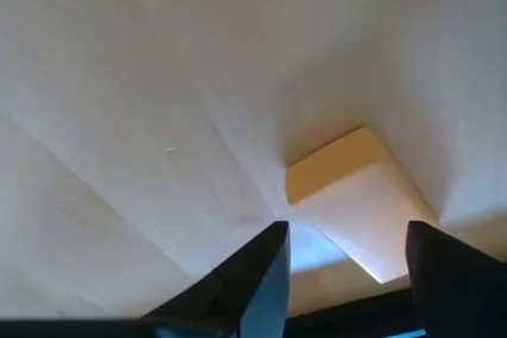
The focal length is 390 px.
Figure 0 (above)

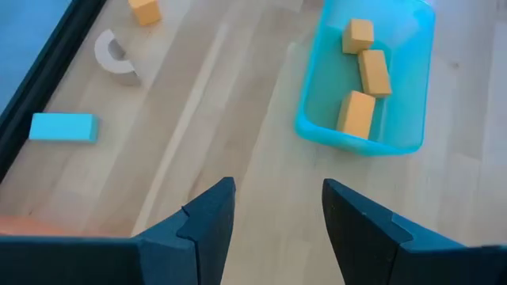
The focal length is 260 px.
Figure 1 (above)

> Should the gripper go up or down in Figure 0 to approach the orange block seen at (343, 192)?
up
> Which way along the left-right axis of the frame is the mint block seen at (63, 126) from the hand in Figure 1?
left
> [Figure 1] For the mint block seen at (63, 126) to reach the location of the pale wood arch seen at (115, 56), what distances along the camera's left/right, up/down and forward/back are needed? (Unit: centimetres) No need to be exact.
right 4 centimeters, up 8 centimeters and forward 2 centimeters
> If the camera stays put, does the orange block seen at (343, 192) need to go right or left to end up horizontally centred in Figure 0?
left
